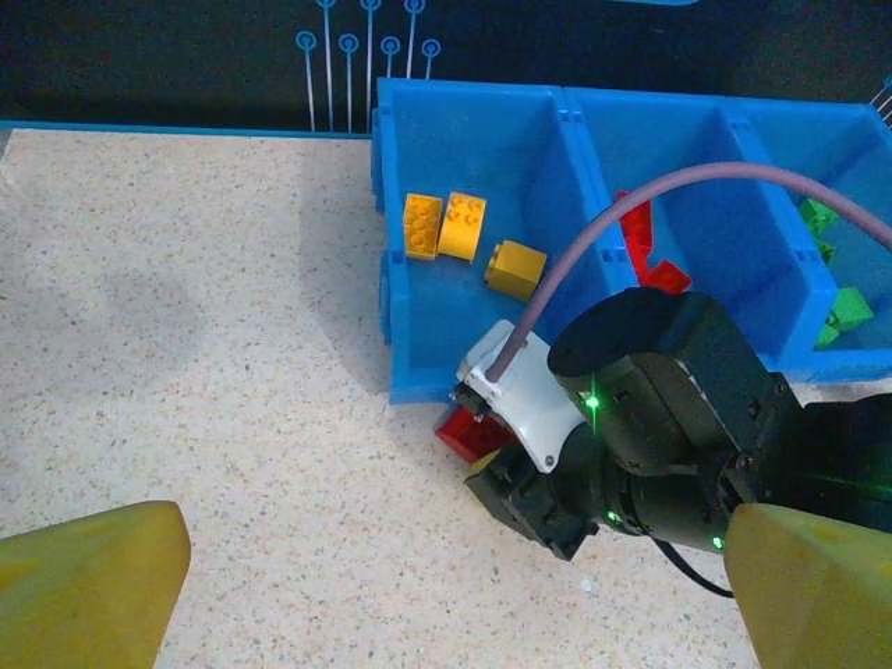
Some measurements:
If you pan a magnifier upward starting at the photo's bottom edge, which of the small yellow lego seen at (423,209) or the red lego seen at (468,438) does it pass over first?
the red lego
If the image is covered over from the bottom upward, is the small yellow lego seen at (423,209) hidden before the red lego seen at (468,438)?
no
